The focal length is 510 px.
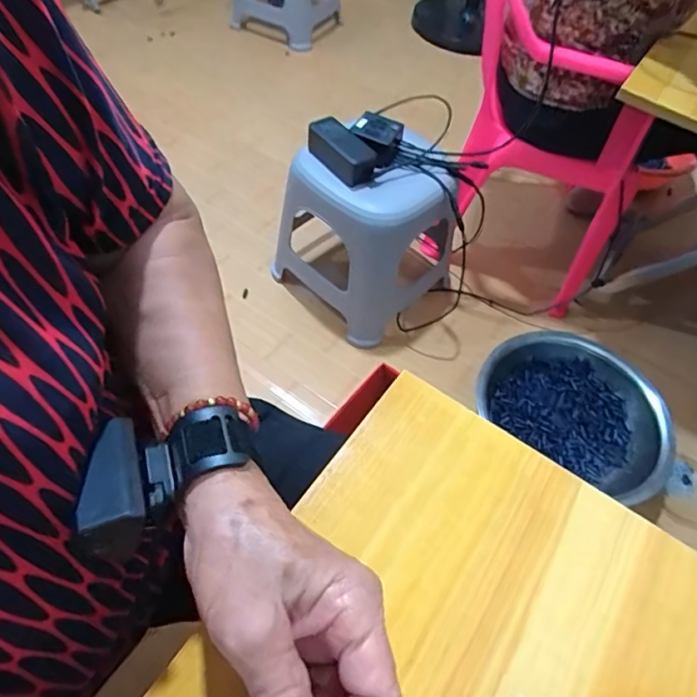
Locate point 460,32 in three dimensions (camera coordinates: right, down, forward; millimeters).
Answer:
(399, -1126, 1816)

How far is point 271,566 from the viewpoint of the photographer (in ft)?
0.72

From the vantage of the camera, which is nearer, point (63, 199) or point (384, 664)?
point (384, 664)

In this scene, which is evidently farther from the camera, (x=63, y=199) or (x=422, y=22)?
(x=422, y=22)

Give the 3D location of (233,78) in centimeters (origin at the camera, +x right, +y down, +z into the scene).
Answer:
(-41.0, -96.0, 181.1)

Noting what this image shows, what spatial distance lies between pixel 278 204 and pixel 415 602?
48.07 inches

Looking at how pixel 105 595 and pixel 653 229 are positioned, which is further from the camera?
pixel 653 229

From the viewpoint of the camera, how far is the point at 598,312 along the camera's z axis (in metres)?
1.18

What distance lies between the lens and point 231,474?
0.814 feet

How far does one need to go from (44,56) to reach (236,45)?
1.83 m

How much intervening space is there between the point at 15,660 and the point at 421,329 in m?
0.89

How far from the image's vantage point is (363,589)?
0.23 m

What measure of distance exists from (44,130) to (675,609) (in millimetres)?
437

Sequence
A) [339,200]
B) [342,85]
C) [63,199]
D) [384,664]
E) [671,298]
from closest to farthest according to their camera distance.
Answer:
[384,664] < [63,199] < [339,200] < [671,298] < [342,85]

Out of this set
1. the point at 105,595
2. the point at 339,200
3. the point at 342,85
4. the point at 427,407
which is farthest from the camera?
the point at 342,85

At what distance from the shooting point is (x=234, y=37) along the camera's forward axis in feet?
5.75

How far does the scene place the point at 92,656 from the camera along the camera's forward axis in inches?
12.46

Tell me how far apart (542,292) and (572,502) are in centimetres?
92.7

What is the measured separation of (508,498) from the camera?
1.187 feet

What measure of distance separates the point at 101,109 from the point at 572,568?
0.38 meters

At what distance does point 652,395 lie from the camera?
0.91 meters

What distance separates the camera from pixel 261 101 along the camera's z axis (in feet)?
5.90

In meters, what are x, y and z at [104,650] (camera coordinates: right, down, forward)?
(-0.155, 0.192, 0.323)
